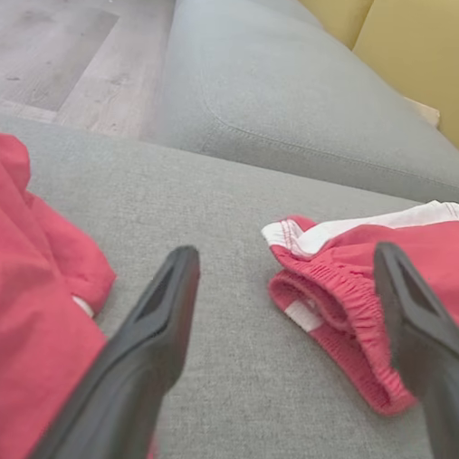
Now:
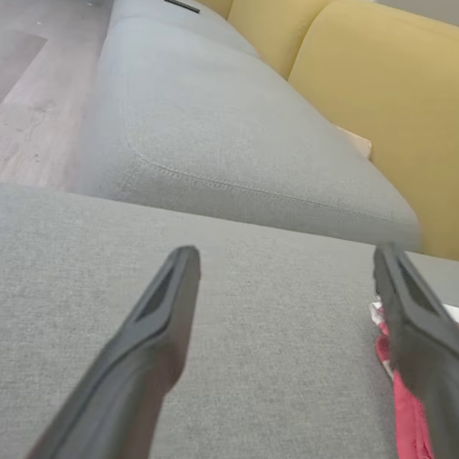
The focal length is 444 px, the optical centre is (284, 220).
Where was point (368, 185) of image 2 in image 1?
[438, 152]
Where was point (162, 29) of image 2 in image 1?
[231, 1]
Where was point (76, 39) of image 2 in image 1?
[145, 15]
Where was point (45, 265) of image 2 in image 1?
[154, 200]
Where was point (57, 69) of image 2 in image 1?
[129, 44]
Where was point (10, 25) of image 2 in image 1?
[85, 3]
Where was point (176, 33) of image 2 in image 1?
[244, 5]
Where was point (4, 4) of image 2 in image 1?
out of view
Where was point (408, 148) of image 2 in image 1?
out of view
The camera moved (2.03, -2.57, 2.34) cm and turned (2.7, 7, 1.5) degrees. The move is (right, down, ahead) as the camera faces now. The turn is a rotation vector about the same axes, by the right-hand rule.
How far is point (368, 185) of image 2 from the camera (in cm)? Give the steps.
In image 1: (438, 152)
Lens distortion: small
Without the rotation = (438, 152) rotated by (-2.7, -7, -1.5) degrees = (377, 172)
Shift in y = 172 - 185 = -13 px
Pixels from centre = 172 - 220 = -48 px
Depth = (focal length * move down - pixels from centre * move ahead) / shift = (444 * (-2.57) - (-48) * 2.34) / (-13) = (-1141.08 - (-112.32)) / (-13) = -1028.76 / (-13) = 79.1 cm
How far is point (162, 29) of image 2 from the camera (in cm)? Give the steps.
In image 1: (231, 1)
Lens distortion: small
Without the rotation = (231, 1) rotated by (-2.7, -7, -1.5) degrees = (171, 24)
Shift in x = 171 - 162 = 9 px, too small to triangulate
Depth ≈ 125.7 cm
